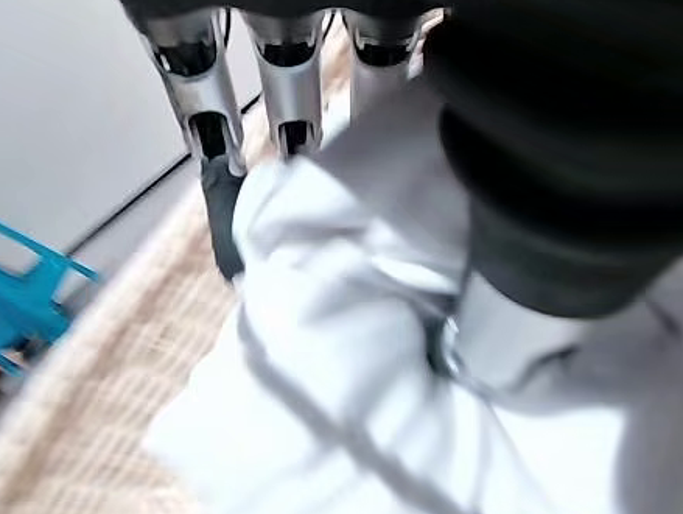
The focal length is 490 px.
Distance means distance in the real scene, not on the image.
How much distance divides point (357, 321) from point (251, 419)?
32mm

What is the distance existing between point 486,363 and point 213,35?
0.288 feet

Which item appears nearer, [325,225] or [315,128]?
[325,225]

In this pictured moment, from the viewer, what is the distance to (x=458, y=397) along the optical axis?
0.10m

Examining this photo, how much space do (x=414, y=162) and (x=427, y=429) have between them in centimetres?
5.3

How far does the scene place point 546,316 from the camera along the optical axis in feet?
0.26

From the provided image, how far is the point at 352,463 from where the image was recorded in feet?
0.32

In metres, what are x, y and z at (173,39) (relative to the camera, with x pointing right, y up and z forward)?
(-0.034, 0.044, 0.102)

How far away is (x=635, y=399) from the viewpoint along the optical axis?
10.5 centimetres

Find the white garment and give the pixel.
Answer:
(422, 433)

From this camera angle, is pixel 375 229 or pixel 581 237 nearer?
pixel 581 237

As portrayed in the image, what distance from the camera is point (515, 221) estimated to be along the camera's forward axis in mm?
64

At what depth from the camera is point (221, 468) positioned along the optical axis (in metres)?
0.10

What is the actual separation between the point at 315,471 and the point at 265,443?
0.01m

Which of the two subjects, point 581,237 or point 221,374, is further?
point 221,374

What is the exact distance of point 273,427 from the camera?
0.327 ft

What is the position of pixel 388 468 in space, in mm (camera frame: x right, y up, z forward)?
(10, -43, 97)

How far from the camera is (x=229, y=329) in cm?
10.7
